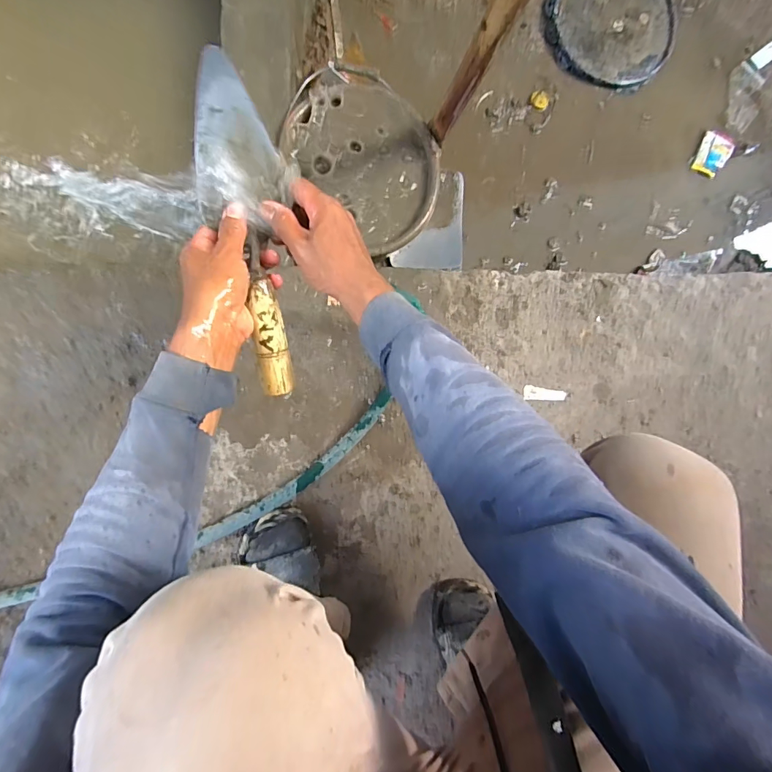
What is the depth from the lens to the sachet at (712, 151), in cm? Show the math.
Edge pixels: (723, 134), (703, 176)
Real size across the view: about 10.6 cm
Size in pixels = sqrt((723 - 703)^2 + (176 - 134)^2) = 47 px
Focal length: about 430 px
Distance = focal length * real size / size in pixels = 430 * 10.6 / 47 = 97.0 cm
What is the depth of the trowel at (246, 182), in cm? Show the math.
Edge pixels: (208, 45), (286, 395)
Real size across the view: about 35.9 cm
Size in pixels = sqrt((286 - 208)^2 + (395 - 45)^2) = 359 px
Distance = focal length * real size / size in pixels = 430 * 35.9 / 359 = 43.0 cm
